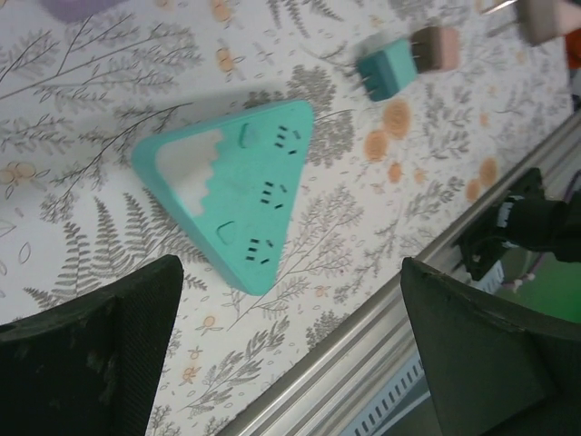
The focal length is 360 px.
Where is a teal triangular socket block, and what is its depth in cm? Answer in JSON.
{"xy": [224, 174], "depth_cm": 23.0}
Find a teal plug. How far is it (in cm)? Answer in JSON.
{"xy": [388, 70], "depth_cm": 31.6}
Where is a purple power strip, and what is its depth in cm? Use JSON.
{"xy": [69, 14], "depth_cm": 21.3}
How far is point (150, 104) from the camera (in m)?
0.24
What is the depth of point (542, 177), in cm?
53.8
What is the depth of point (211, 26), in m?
0.26
